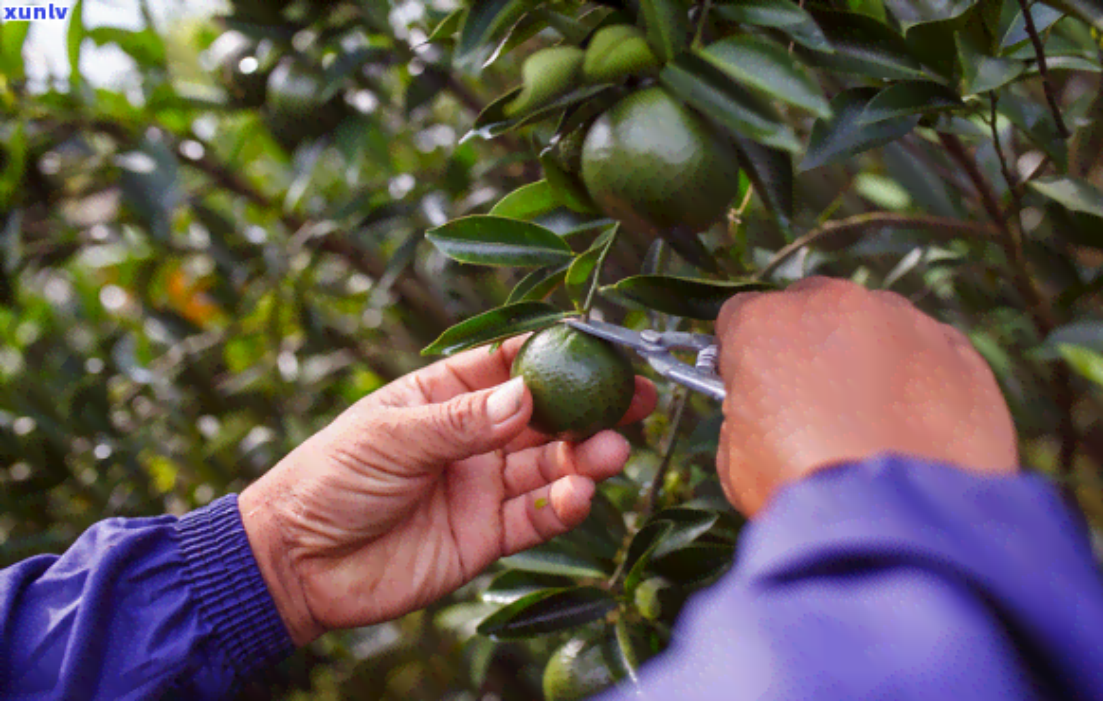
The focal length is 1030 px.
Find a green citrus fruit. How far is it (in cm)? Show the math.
Pixel: (658, 165)
Opposite edges: (590, 127), (728, 203)
Apparent size = √((728 − 590)² + (203 − 127)²) = 158 px
Physical size ≈ 6.1 cm
Depth = focal length × physical size / apparent size = 1030 × 6.1 / 158 = 39.8 cm
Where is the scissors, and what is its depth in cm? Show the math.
Pixel: (664, 353)
Opposite edges: (565, 319), (723, 381)
Apparent size = √((723 − 565)² + (381 − 319)²) = 170 px
Physical size ≈ 7.6 cm
Depth = focal length × physical size / apparent size = 1030 × 7.6 / 170 = 46.0 cm
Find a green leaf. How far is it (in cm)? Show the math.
Pixel: (681, 294)
Opposite edges: (601, 290), (770, 288)
Apparent size = √((770 − 601)² + (290 − 288)²) = 169 px
Physical size ≈ 7.1 cm
Depth = focal length × physical size / apparent size = 1030 × 7.1 / 169 = 43.3 cm
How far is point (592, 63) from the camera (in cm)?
39.2
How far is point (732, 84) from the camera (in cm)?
38.5
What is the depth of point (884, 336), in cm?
40.7
